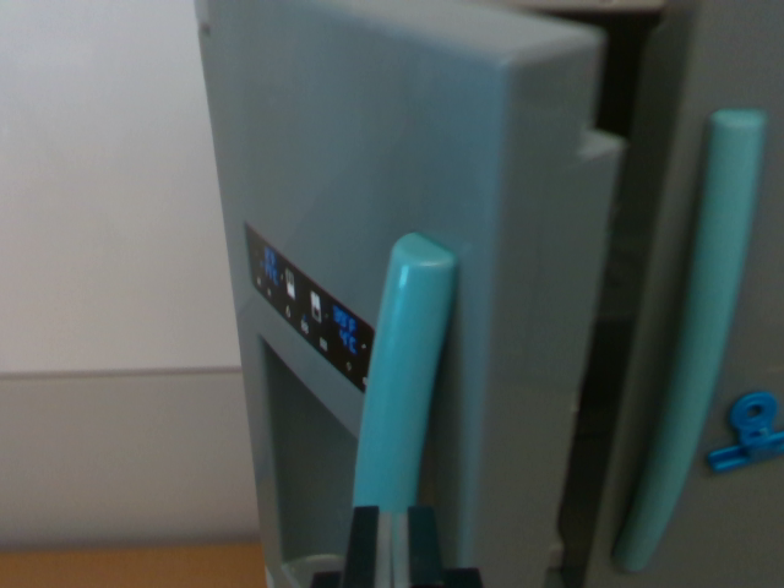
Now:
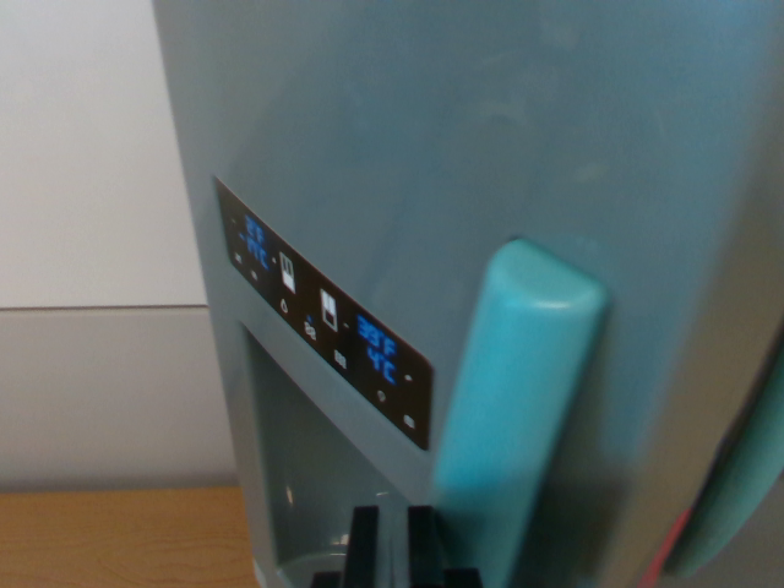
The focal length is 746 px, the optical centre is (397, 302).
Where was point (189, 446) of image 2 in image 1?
[198, 506]
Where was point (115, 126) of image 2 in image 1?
[148, 223]
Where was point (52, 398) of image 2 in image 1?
[80, 461]
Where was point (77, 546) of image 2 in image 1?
out of view
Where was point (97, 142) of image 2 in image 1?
[132, 236]
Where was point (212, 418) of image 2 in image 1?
[220, 478]
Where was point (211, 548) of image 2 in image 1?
out of view
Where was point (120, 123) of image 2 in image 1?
[152, 220]
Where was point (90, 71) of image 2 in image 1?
[130, 179]
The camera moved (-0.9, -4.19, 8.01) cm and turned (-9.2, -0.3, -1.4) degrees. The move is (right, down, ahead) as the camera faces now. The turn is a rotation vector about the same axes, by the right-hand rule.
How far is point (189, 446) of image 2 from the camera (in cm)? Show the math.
Same point in image 1: (198, 506)
Lens distortion: small
With the camera's turn undone = (198, 506) rotated by (9.2, 0.3, 1.4) degrees = (205, 377)
Disparity in y = 377 - 446 = -69 px
Pixels from centre = 377 - 302 = 75 px
Depth = (focal length * move down - pixels from centre * move ahead) / disparity = (746 * (-4.19) - 75 * 8.01) / (-69) = (-3125.74 - 600.75) / (-69) = -3726.49 / (-69) = 54.0 cm
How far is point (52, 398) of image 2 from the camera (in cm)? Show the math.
Same point in image 1: (80, 461)
Lens distortion: small
With the camera's turn undone = (80, 461) rotated by (9.2, 0.3, 1.4) degrees = (89, 331)
Disparity in y = 331 - 398 = -67 px
Pixels from centre = 331 - 302 = 29 px
Depth = (focal length * move down - pixels from centre * move ahead) / disparity = (746 * (-4.19) - 29 * 8.01) / (-67) = (-3125.74 - 232.29) / (-67) = -3358.03 / (-67) = 50.1 cm
